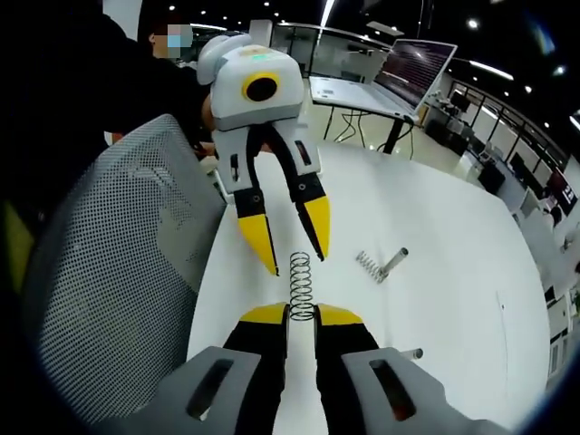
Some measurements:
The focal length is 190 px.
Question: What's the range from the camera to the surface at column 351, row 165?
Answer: 42.1 cm

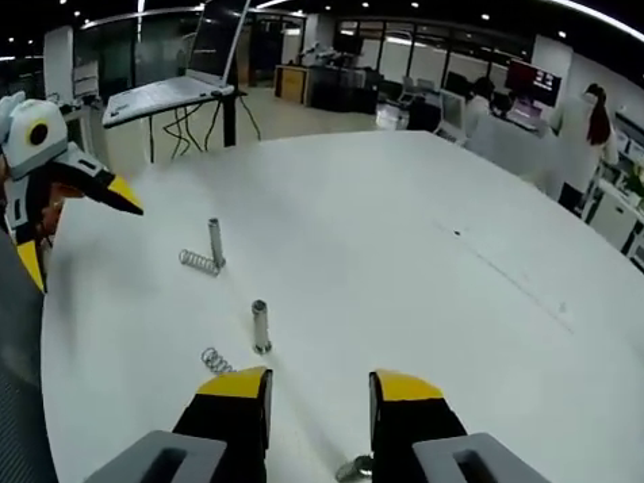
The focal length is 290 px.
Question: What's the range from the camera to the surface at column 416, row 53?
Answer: 493.9 cm

